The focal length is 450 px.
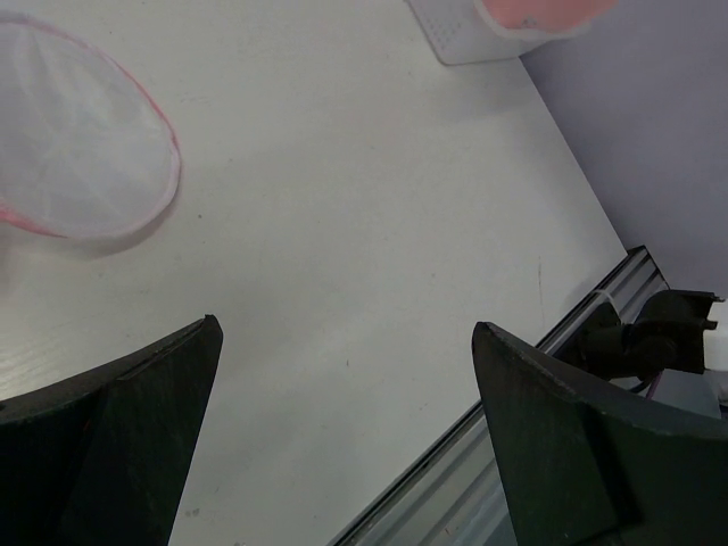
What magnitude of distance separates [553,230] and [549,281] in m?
0.084

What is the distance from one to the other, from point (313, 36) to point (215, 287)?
1.030ft

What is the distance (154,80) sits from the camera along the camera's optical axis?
1.259ft

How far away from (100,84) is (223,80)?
108mm

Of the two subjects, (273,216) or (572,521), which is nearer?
(572,521)

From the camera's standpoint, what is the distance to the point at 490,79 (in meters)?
0.656

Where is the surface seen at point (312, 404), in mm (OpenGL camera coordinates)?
(-42, -108, -375)

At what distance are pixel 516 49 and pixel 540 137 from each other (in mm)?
132

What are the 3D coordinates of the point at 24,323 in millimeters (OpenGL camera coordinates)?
(-222, -31, -289)

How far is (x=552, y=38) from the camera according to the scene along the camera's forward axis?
0.576 metres

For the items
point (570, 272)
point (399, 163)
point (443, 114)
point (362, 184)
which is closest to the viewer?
point (362, 184)

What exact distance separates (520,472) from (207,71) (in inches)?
16.92

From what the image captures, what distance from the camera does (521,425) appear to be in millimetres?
105

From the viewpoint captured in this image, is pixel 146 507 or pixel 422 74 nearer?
pixel 146 507

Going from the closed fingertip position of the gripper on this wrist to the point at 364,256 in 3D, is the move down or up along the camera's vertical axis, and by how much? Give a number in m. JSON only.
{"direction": "up", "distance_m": 0.037}

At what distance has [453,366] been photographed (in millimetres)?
463

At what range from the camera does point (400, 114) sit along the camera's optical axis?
53.2 centimetres

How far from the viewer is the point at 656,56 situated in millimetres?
626

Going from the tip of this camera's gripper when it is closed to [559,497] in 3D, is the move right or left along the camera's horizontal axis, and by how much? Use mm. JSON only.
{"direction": "right", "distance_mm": 44}

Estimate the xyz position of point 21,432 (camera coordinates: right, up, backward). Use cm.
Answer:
(-5.0, -2.3, -6.4)

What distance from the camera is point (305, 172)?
0.437 metres

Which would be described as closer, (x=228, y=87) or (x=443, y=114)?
(x=228, y=87)

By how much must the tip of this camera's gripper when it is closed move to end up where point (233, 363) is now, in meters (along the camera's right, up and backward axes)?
(-0.096, -0.051, -0.202)

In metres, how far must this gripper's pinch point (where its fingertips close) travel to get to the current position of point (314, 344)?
0.248

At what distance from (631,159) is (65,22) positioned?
0.754 meters

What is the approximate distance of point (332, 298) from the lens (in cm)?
41.3

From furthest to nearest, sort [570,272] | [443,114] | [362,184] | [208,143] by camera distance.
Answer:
[570,272] > [443,114] > [362,184] > [208,143]
